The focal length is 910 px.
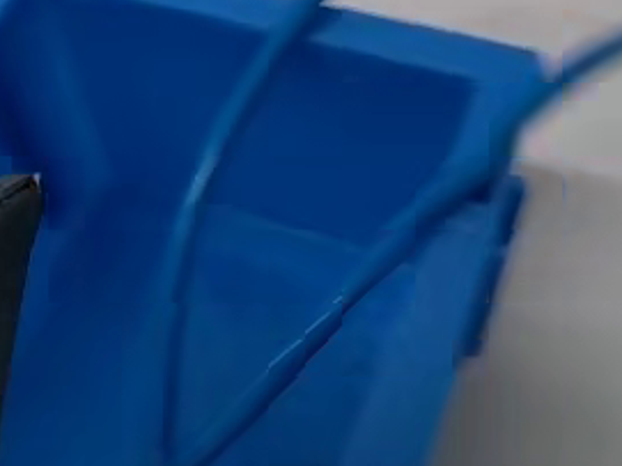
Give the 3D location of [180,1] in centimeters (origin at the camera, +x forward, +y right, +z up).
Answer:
(18.4, -2.8, 4.8)

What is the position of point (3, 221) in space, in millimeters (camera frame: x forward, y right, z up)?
(87, -30, 1)

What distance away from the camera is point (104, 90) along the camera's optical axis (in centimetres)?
21.0

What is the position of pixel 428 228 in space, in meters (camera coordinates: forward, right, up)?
(0.154, 0.019, 0.001)

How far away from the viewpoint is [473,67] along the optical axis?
166 millimetres

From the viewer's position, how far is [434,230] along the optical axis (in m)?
0.153

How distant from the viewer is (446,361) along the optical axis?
0.467 feet

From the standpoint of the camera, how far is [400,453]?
13.7 cm

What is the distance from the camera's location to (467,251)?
5.88 inches

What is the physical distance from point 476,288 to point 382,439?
1.12 inches

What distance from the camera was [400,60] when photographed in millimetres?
170

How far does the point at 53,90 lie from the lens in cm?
20.7

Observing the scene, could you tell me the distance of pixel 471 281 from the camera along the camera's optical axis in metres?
0.148
